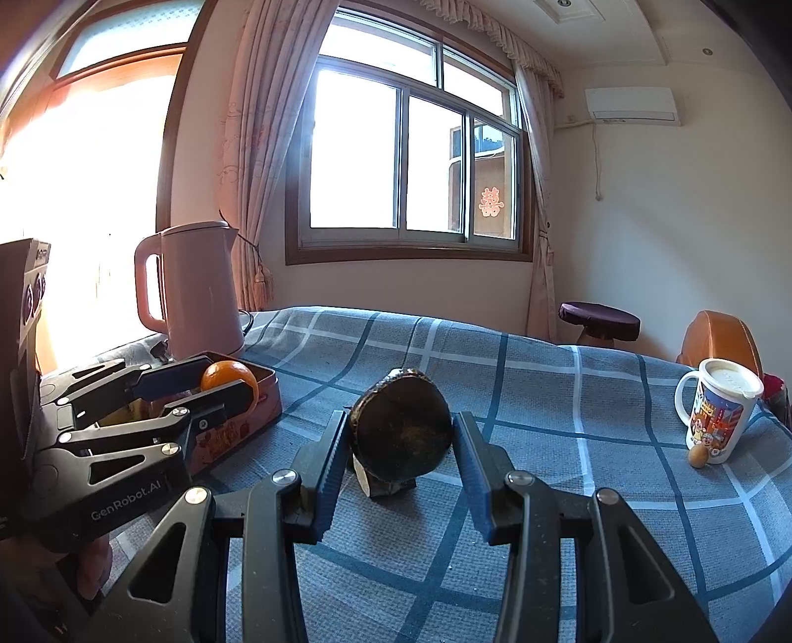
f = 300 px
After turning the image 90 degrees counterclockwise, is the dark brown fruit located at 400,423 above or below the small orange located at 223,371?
above
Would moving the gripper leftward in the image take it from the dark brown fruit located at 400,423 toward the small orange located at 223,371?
yes
